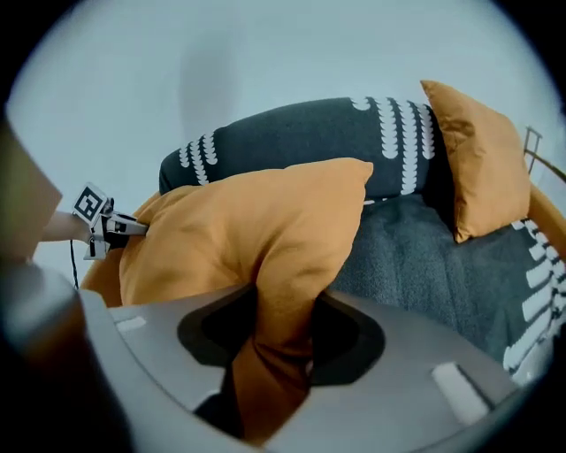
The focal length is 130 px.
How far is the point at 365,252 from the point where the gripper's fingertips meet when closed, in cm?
18.7

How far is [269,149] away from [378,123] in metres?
0.299

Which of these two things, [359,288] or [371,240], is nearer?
[359,288]

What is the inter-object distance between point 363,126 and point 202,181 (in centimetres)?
52.3

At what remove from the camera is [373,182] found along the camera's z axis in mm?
320

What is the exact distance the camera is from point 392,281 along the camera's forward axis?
0.169 metres

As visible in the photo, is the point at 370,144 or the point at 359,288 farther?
the point at 370,144

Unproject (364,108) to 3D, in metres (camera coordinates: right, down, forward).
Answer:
(0.204, -0.284, 0.243)

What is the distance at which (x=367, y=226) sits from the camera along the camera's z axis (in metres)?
0.265

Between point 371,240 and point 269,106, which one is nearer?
point 371,240

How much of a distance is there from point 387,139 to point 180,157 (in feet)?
2.195

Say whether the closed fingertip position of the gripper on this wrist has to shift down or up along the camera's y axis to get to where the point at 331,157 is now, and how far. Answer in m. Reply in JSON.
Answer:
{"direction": "up", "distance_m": 0.222}

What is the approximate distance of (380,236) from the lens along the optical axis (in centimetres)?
23.3

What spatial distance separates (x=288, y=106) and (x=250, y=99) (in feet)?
0.410

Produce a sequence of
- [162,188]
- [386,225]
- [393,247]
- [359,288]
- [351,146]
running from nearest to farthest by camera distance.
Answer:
[359,288], [393,247], [386,225], [351,146], [162,188]

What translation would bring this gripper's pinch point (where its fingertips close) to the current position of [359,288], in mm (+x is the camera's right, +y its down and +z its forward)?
(121, 47, 65)

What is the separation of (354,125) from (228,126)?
35.8 cm

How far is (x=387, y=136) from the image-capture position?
257mm

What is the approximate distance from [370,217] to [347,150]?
6.99 inches

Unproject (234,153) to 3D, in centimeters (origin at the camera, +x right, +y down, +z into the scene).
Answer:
(-14.4, -20.4, 36.2)

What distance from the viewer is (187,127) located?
0.375 metres

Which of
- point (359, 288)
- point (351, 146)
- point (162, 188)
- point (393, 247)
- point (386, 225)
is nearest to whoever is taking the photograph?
point (359, 288)

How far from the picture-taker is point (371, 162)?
29.8 centimetres

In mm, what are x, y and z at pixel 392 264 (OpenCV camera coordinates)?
(189, 73, 189)

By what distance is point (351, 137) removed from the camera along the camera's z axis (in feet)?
0.931

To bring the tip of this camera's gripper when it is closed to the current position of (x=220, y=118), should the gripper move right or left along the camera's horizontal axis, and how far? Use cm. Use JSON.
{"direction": "left", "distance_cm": 20.0}

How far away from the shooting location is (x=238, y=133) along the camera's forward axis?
0.336 m
